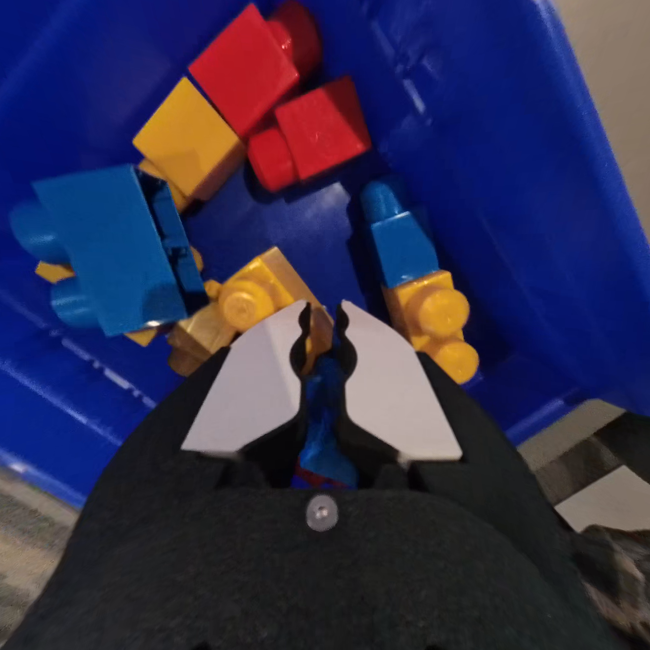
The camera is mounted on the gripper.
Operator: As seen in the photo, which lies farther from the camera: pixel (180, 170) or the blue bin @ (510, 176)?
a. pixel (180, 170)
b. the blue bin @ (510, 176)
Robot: a
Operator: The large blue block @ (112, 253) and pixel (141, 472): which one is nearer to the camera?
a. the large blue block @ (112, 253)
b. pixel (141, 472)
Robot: b
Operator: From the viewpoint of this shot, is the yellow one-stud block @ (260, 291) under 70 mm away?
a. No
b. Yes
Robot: a
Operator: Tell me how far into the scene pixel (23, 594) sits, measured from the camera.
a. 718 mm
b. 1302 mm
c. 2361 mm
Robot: b
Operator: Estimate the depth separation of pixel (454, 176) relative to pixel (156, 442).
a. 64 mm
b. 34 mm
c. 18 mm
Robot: a
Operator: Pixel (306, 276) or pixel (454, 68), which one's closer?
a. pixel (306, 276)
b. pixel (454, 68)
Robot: b
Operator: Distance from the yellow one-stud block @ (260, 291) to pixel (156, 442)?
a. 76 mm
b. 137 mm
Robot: a
